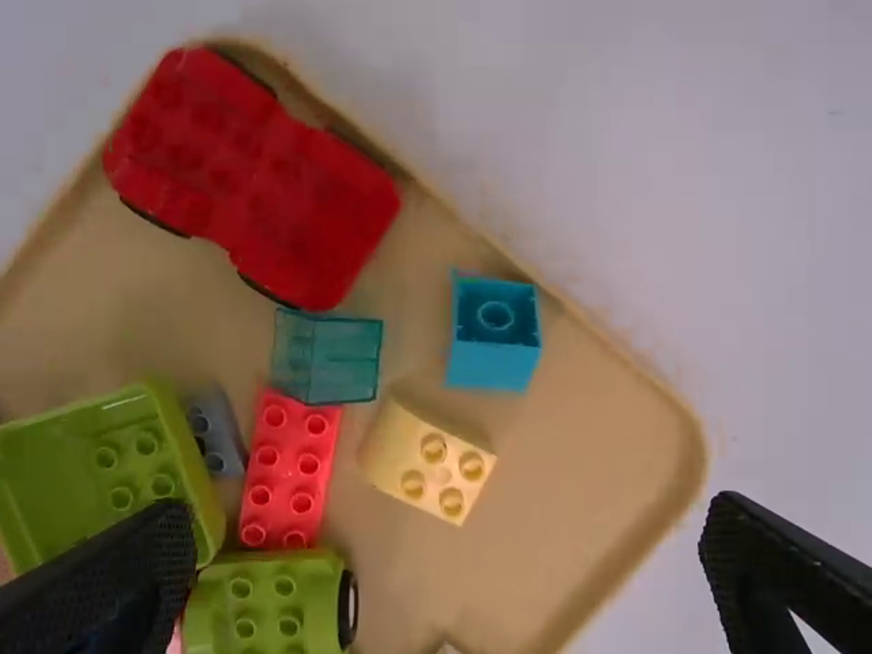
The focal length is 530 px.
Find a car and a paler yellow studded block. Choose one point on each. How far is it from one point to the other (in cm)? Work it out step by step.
Car: at (207, 157), depth ~ 18.4 cm
Paler yellow studded block: at (416, 459), depth ~ 20.4 cm
Gap across the image ~ 13.1 cm
Depth gap = 20.4 - 18.4 = 2.0 cm
Distance = sqrt(gap across the image**2 + depth gap**2) = sqrt(13.1**2 + 2.0**2) = 13.3 cm
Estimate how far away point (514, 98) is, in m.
0.214
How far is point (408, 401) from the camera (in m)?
0.220
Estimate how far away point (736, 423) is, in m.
0.232
